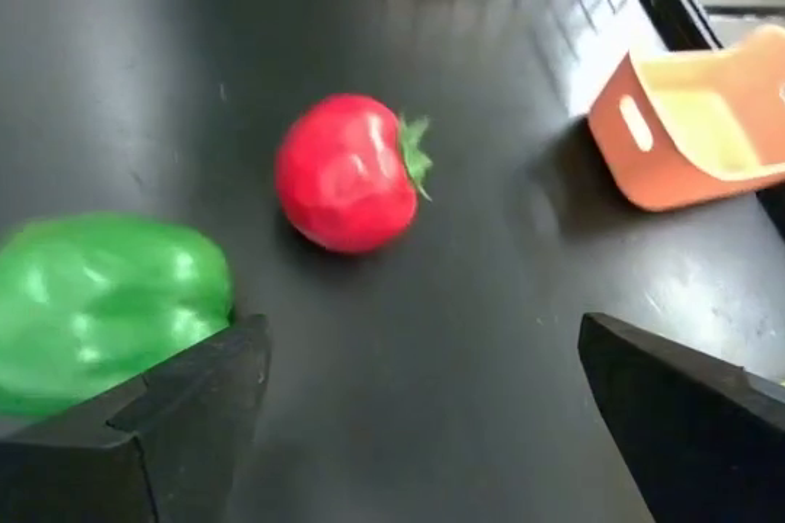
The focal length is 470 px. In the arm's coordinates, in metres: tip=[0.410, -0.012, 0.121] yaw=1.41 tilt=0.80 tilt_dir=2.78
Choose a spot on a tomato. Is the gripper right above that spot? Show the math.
Tomato: at (349, 173)
Where the gripper would land: (362, 404)
Error right in the picture ≈ -0.016 m
Error up in the picture ≈ 0.080 m
Picture right, in the arm's axes = (cos(yaw), sin(yaw)) = (cos(1.41), sin(1.41)) = (0.160, 0.987)
Picture up, in the arm's axes = (-sin(yaw), cos(yaw)) = (-0.987, 0.160)
Move = error right × picture right + error up × picture up = -0.016 × (0.160, 0.987) + 0.080 × (-0.987, 0.160) = (-0.082, -0.003) m
Goal = tip + move = (0.410, -0.012) + (-0.082, -0.003) = (0.328, -0.015) m
Length of the move = √((-0.082)² + (-0.003)²) = 0.082 m
Lined up (within 0.02 m)? 0.082 ≥ 0.02, so no
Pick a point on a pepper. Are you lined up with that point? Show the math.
Pepper: at (92, 308)
Where the gripper would land: (362, 404)
Error right in the picture ≈ -0.094 m
Error up in the picture ≈ 0.017 m
Picture right, in the arm's axes = (cos(yaw), sin(yaw)) = (cos(1.41), sin(1.41)) = (0.160, 0.987)
Picture up, in the arm's axes = (-sin(yaw), cos(yaw)) = (-0.987, 0.160)
Move = error right × picture right + error up × picture up = -0.094 × (0.160, 0.987) + 0.017 × (-0.987, 0.160) = (-0.032, -0.090) m
Goal = tip + move = (0.410, -0.012) + (-0.032, -0.090) = (0.378, -0.102) m
Length of the move = √((-0.032)² + (-0.090)²) = 0.096 m
Lined up (within 0.02 m)? 0.096 ≥ 0.02, so no
